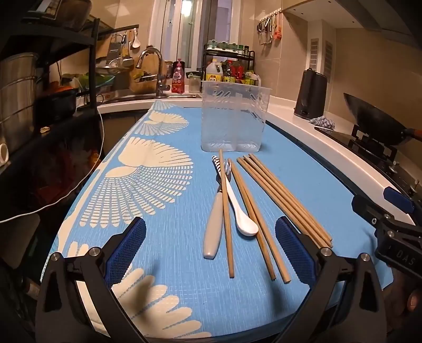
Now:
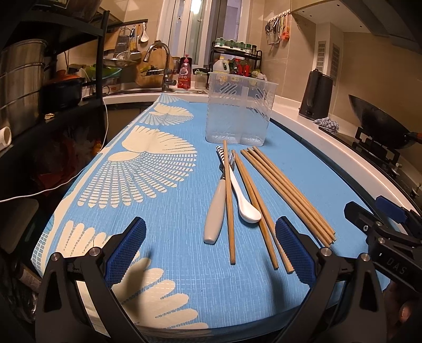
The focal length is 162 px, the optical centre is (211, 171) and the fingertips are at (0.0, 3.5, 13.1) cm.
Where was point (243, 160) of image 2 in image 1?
[240, 169]
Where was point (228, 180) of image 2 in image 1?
[225, 192]
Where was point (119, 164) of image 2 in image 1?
[116, 180]
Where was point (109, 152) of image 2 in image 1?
[107, 168]
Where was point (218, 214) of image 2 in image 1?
[216, 228]
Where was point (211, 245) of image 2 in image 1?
[211, 260]
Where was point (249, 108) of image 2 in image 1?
[243, 110]
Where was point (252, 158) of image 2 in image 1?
[248, 167]
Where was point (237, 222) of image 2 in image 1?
[235, 235]
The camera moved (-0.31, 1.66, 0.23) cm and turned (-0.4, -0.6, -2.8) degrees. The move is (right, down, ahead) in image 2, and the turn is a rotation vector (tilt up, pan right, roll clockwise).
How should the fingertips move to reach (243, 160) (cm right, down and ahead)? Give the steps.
In image 1: (240, 169)
Lens distortion: small
Without the rotation = (240, 169) rotated by (0.4, 0.6, 2.8) degrees = (242, 169)
Parallax in y = 169 - 160 = 9 px, too small to triangulate
Depth by eye: about 28.6 cm
Right of the camera: about 5.8 cm
Down from the camera: about -1.9 cm
From the fingertips = (right, down, depth) - fingertips = (5.8, -1.9, 28.6) - (0.0, 3.5, 13.1) = (5.8, -5.4, 15.5) cm
Between the fingers? no
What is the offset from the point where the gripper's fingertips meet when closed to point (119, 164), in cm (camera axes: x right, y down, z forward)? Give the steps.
In image 1: (116, 180)
Lens distortion: too large to triangulate
Depth by eye: about 22.0 cm
Right of the camera: about -14.1 cm
Down from the camera: about -1.1 cm
From the fingertips = (right, down, depth) - fingertips = (-14.1, -1.1, 22.0) - (0.0, 3.5, 13.1) = (-14.1, -4.6, 8.9) cm
Between the fingers? no
